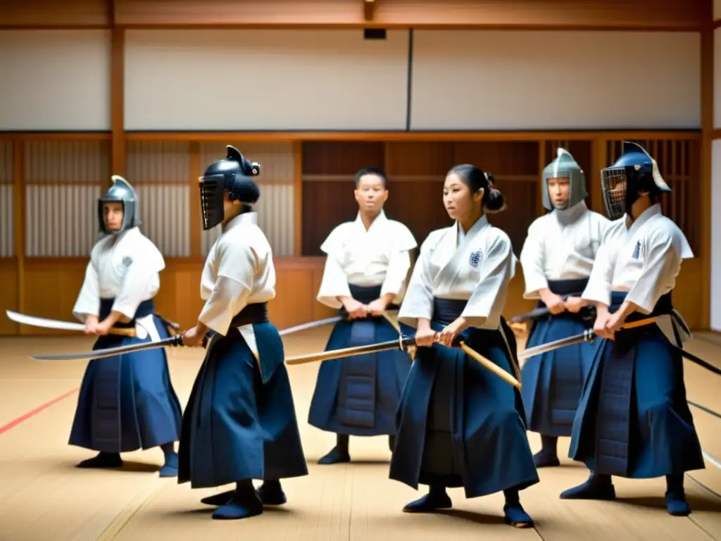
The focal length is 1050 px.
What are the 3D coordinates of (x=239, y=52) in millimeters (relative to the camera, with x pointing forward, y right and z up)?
(9906, -1150, 2063)

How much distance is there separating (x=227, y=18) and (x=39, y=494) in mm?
6286

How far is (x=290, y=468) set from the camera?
394 centimetres

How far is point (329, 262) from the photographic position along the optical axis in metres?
5.25

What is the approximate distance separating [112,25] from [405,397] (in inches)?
273

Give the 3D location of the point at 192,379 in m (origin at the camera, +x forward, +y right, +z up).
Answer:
(7.46, -1.20, -0.78)

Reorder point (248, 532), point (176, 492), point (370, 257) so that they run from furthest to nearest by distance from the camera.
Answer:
point (370, 257), point (176, 492), point (248, 532)

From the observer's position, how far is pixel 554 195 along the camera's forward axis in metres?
5.23

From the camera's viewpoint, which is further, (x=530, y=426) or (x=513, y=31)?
(x=513, y=31)

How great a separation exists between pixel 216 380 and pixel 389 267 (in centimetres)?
156

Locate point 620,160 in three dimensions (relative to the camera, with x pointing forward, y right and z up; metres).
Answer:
(4.20, 1.04, 0.44)

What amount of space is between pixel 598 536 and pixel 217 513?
1359 mm

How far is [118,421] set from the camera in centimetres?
471

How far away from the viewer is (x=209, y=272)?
393 centimetres

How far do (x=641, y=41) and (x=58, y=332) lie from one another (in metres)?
6.26

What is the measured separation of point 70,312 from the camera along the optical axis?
1005 cm

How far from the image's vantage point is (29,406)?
6293 mm

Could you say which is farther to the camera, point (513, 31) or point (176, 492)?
point (513, 31)

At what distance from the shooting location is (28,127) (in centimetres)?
992

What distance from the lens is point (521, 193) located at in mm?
10375

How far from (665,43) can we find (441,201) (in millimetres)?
2582

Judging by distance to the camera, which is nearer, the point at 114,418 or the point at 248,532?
the point at 248,532

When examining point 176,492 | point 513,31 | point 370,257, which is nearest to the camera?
point 176,492
